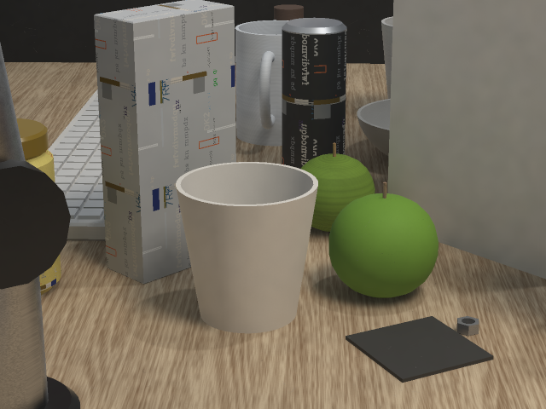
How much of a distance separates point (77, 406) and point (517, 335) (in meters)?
0.285

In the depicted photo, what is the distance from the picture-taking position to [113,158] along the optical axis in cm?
78.4

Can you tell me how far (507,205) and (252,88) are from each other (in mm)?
349

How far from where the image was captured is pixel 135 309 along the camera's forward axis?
0.756 m

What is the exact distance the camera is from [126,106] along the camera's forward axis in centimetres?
76.0

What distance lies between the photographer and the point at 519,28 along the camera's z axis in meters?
0.772

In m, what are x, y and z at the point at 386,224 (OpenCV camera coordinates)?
(0.071, 0.012, 0.739)

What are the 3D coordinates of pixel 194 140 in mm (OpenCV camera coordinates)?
(-53, -43, 795)

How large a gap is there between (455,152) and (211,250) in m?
0.222

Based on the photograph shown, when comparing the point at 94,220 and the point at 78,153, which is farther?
the point at 78,153

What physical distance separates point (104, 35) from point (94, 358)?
21.0 centimetres

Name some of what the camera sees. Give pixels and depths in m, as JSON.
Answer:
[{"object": "nut", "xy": [467, 325], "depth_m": 0.716}, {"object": "can", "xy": [312, 89], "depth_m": 0.956}]

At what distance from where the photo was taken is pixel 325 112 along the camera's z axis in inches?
37.97

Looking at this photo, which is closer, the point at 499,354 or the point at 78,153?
the point at 499,354

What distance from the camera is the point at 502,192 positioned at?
2.667ft

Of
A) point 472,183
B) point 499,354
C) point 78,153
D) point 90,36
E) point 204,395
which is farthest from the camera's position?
point 90,36

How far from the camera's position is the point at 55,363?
2.247 feet

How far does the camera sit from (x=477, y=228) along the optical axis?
2.746 feet
